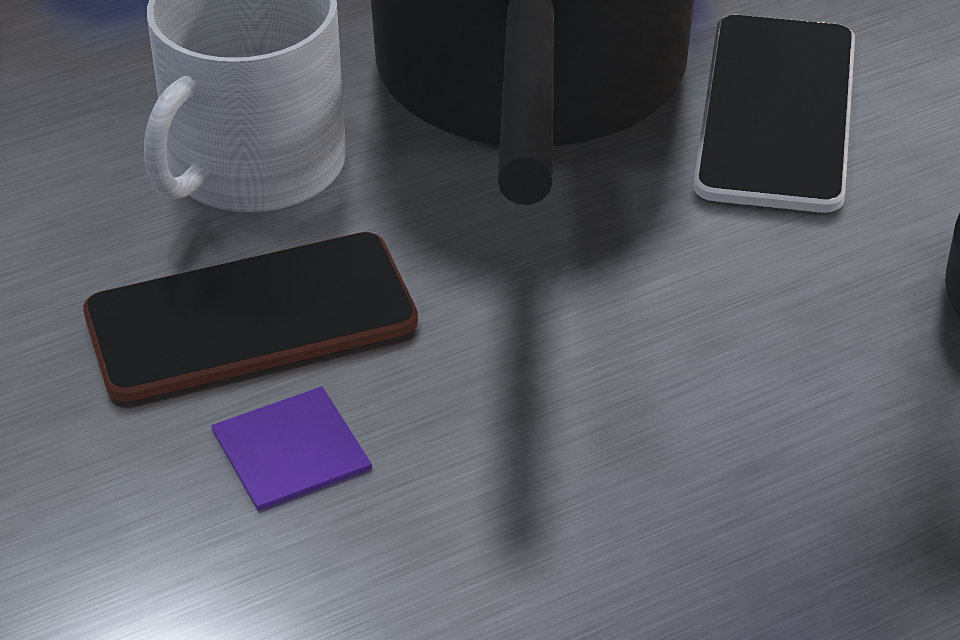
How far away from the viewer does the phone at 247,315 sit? Approx. 919 mm
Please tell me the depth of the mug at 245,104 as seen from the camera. Approx. 941 mm
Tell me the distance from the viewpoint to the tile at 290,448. Approx. 866 mm
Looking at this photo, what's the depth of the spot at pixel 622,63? Approx. 998 mm
